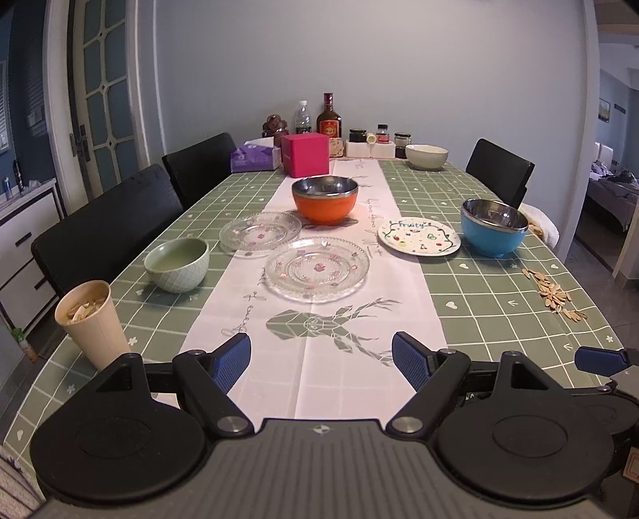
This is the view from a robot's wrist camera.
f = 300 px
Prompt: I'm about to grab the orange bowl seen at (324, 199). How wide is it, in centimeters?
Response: 11.5 centimeters

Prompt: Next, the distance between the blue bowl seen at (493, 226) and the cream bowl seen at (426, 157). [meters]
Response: 0.560 meters

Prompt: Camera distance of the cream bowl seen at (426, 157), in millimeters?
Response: 877 millimeters

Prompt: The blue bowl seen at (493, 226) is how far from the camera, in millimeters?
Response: 406 millimeters

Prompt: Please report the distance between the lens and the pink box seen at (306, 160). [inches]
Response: 32.8 inches

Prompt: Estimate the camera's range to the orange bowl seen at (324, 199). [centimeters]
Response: 51.1 centimeters

